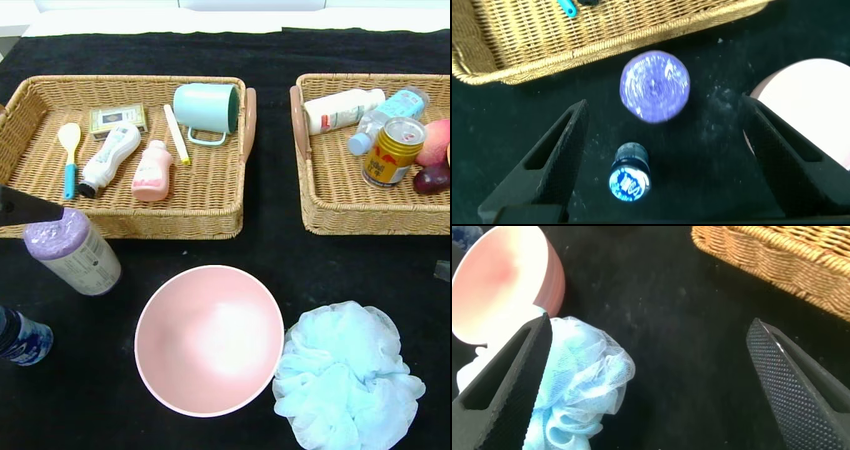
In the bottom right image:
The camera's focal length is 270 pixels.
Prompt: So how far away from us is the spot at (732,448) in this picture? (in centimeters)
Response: 22.4 cm

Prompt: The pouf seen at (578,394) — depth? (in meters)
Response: 0.210 m

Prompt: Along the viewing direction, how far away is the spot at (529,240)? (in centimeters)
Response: 31.5 cm

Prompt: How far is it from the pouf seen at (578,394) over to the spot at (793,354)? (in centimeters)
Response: 15.8 cm

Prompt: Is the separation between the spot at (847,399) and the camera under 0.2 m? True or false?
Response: True

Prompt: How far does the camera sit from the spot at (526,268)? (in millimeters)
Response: 344 mm

